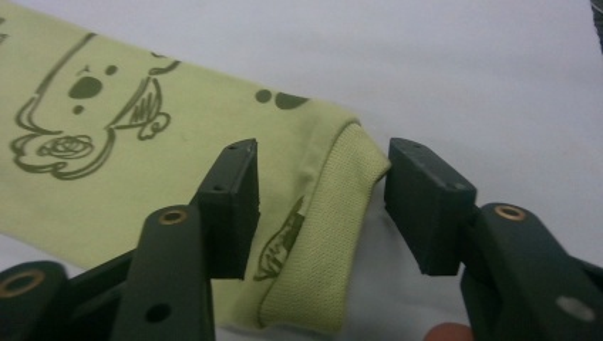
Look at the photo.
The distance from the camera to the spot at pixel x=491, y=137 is 4.6 in.
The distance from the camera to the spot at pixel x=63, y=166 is 5.2 in.
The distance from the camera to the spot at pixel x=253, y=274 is 3.6 in.
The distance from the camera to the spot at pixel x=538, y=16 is 5.4 in.
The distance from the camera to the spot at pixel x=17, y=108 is 5.8 in.
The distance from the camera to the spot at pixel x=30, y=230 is 4.8 in.
